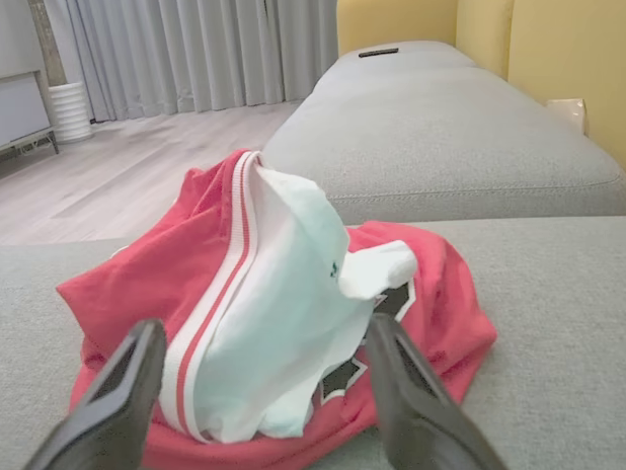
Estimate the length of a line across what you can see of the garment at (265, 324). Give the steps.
Real size ≈ 13.8 cm
Endpoints: (195, 170), (324, 453)
Size in pixels = √((324 - 195)² + (453 - 170)²) = 311 px
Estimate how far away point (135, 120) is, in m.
3.919
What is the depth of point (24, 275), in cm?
45.5
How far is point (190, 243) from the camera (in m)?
0.218
